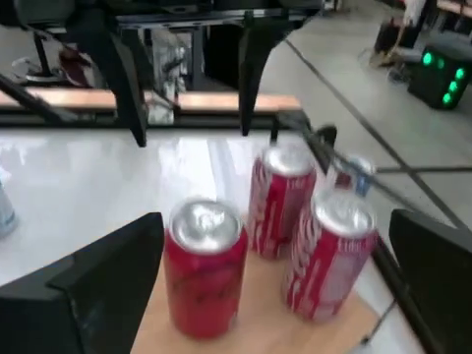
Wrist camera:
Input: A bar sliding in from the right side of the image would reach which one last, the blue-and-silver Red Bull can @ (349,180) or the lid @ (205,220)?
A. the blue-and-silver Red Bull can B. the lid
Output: B.
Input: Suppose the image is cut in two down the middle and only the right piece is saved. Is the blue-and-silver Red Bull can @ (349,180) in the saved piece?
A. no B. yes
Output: B.
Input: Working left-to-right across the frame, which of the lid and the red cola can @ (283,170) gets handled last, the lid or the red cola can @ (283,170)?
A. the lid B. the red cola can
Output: B.
